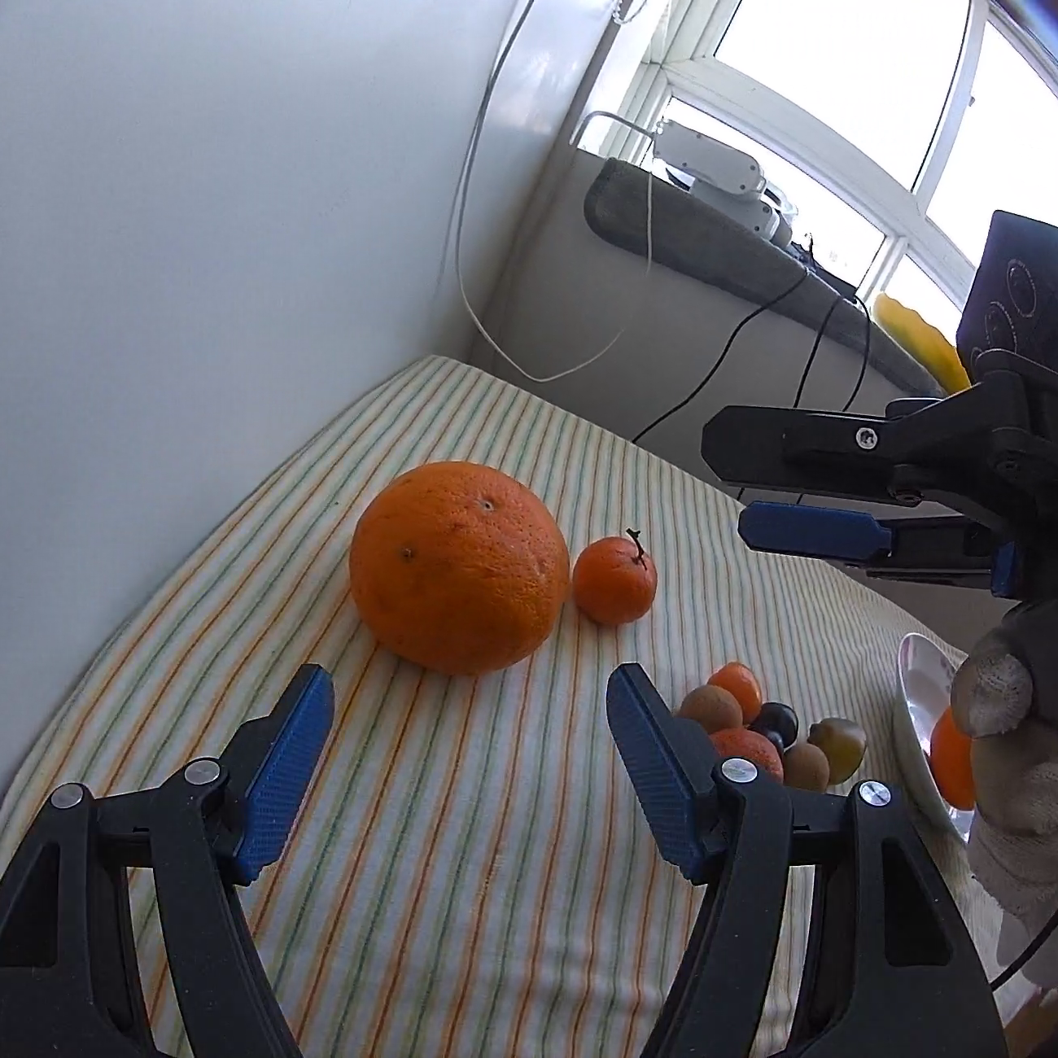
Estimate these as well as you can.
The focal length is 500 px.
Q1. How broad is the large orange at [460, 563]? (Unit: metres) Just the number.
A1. 0.068

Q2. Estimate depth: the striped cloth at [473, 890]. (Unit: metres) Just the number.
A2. 0.116

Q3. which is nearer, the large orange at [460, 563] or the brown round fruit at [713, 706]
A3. large orange

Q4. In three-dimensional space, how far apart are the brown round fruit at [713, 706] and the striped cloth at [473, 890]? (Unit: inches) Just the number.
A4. 4.5

